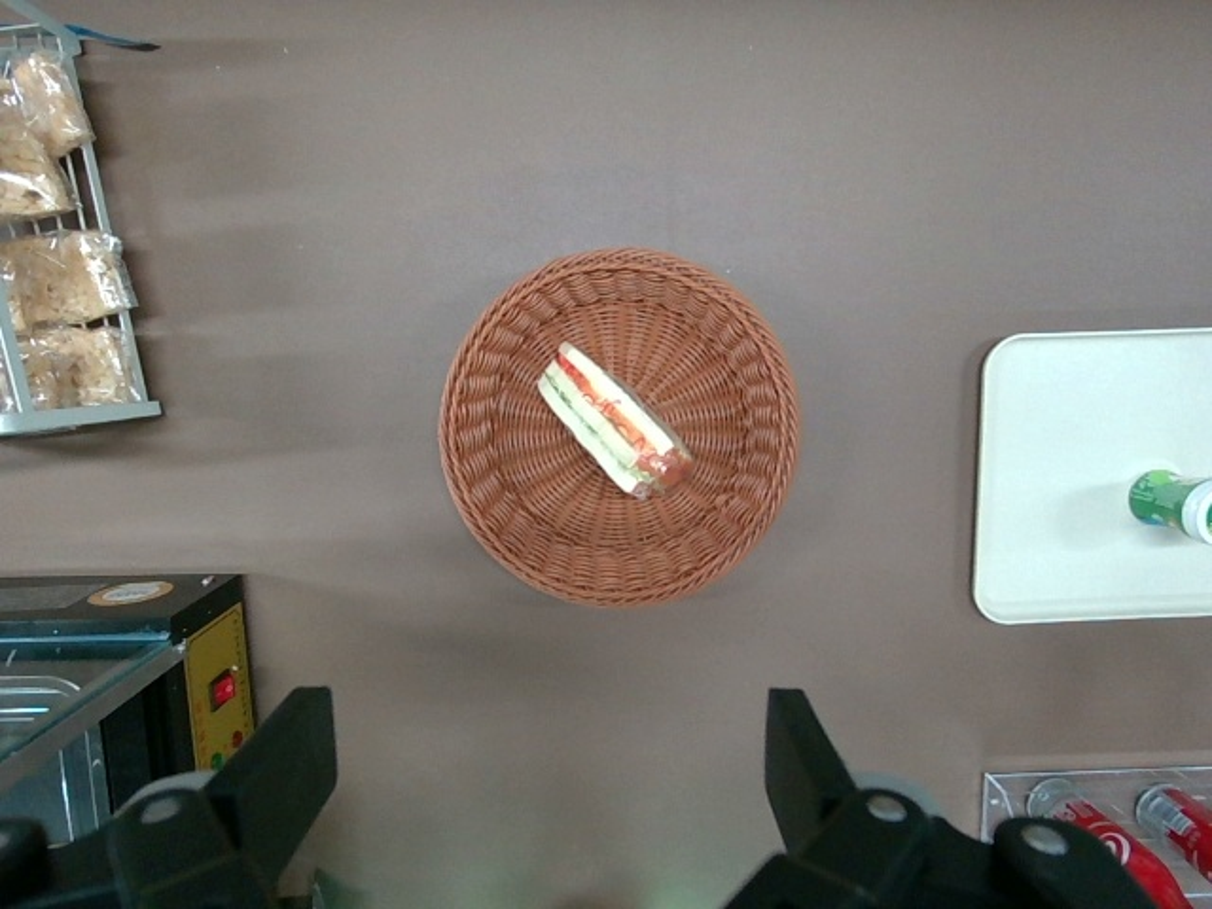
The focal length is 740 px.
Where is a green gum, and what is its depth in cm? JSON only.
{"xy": [1175, 500], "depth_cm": 58.6}
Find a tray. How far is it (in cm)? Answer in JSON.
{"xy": [1061, 436], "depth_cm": 63.2}
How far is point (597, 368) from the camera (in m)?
0.571
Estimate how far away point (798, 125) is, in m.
0.591
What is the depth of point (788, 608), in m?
0.654
